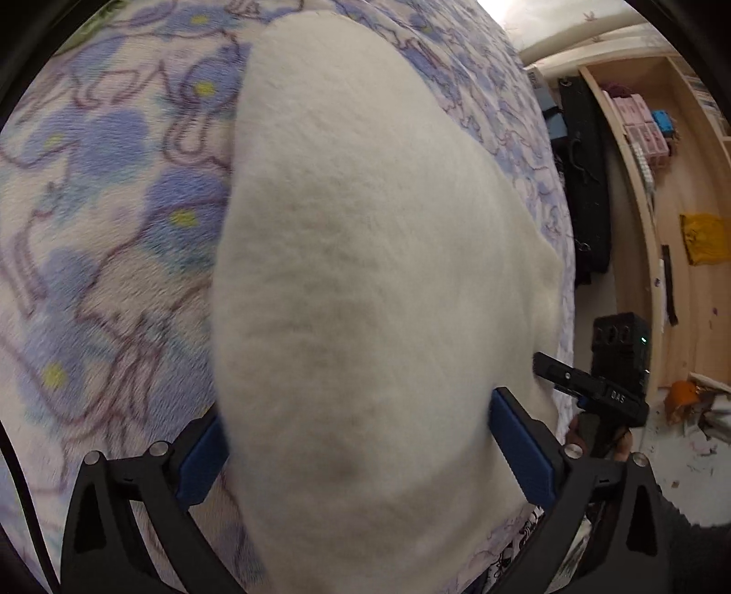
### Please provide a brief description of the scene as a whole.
A soft, cream-coloured fleecy item lies on a plush cover printed with blue and purple shapes and cat-like outlines, with two black gripper fingers with blue pads reaching in from below. On the right, a hand holds another dark device, and beyond it stands an open wooden storage unit containing various items, including something yellow and something pink.

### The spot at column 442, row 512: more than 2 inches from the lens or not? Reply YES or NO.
YES.

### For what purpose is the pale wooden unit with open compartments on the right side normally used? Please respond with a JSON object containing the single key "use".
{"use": "storing items"}

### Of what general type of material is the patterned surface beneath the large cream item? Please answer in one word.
Fabric

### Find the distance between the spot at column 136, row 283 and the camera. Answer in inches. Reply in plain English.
Depth: 3.4 inches.

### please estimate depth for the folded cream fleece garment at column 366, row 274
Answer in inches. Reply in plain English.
2.6 inches.

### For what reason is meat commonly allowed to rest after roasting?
Resting allows the juices to redistribute, so that less liquid is lost when the meat is carved.

